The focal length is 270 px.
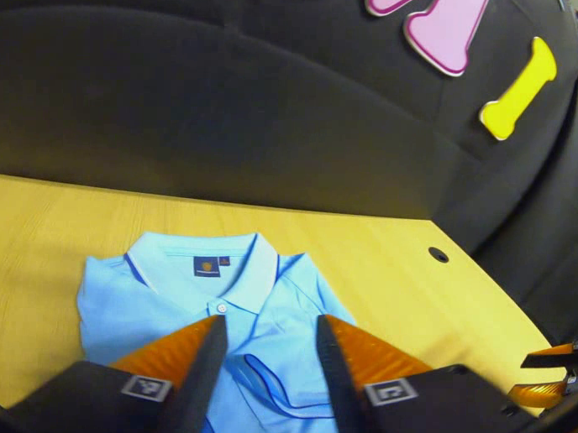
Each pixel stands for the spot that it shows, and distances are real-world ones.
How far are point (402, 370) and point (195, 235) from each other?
288 millimetres

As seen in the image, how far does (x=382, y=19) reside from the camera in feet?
0.61

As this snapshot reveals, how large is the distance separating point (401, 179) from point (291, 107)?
246 millimetres

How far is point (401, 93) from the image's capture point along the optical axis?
27.2cm

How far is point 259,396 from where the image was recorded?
171 mm

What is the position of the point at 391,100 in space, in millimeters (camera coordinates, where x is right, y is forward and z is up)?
(124, 277, 155)

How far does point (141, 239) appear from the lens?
0.875 feet

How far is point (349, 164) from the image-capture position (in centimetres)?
35.9

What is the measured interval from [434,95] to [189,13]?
31.2cm

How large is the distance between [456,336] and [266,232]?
0.32 metres

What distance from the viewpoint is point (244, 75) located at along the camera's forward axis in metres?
0.22

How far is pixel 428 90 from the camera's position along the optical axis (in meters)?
0.28

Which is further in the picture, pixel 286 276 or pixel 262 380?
pixel 286 276

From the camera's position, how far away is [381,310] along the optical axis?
0.29 meters

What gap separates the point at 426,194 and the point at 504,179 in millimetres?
305

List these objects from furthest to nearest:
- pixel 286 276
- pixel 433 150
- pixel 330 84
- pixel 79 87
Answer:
1. pixel 433 150
2. pixel 286 276
3. pixel 330 84
4. pixel 79 87

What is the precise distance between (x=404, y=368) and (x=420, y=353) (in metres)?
0.21

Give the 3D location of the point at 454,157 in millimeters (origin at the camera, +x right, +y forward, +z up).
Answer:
(302, 412, 115)

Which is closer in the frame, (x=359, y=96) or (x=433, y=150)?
(x=359, y=96)

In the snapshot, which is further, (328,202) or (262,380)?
(328,202)

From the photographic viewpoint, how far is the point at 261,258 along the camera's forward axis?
30.7cm

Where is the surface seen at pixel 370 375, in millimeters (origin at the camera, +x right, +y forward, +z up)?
(32, 84, -70)

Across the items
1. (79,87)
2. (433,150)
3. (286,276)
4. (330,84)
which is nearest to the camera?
(79,87)
